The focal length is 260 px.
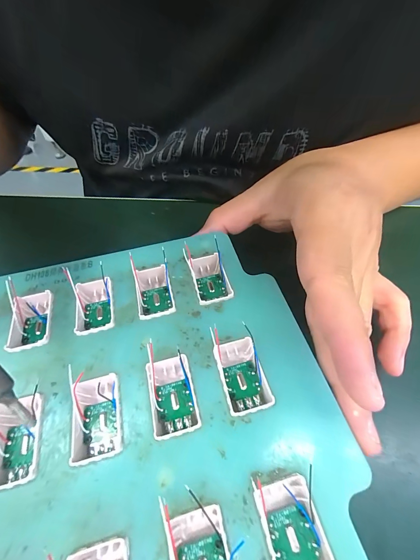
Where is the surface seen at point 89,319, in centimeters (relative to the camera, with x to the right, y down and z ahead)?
(-6.7, 2.2, 14.3)

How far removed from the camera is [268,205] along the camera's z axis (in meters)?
0.16

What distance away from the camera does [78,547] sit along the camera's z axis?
8.7 centimetres

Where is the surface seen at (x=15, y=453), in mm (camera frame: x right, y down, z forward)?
(-81, 72, 108)

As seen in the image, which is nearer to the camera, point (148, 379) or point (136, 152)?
point (148, 379)

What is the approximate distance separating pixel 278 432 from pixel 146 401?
56 mm

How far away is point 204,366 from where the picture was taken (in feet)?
0.40

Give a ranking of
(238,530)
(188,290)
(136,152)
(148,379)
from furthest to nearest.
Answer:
1. (136,152)
2. (188,290)
3. (148,379)
4. (238,530)

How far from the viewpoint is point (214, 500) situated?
9.2cm

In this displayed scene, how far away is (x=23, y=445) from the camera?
0.11 meters

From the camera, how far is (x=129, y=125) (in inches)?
7.83

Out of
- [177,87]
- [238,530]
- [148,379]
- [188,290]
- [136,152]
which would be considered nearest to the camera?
[238,530]

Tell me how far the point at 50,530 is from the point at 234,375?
8.5 cm

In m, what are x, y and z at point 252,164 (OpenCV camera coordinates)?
(0.034, -0.092, 0.208)

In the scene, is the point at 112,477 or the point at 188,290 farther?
the point at 188,290

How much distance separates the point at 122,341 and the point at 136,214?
5.08 inches

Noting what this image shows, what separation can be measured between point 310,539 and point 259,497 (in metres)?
0.02

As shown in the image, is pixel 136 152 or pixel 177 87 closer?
pixel 177 87

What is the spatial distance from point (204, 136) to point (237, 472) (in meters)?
0.20

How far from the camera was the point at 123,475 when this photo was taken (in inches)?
3.84

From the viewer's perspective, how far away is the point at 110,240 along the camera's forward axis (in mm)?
213

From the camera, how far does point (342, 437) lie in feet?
0.34
